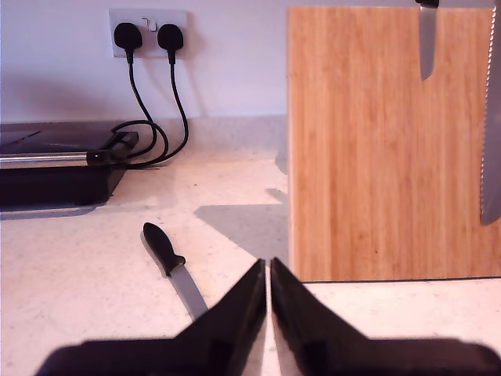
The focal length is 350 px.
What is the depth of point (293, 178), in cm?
35.9
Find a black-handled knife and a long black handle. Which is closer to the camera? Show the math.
Black-handled knife: at (173, 262), depth ≈ 38.1 cm
Long black handle: at (159, 242), depth ≈ 41.9 cm
Depths: 38.1 < 41.9
Closer: black-handled knife
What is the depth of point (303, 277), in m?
0.36
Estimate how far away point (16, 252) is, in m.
0.42
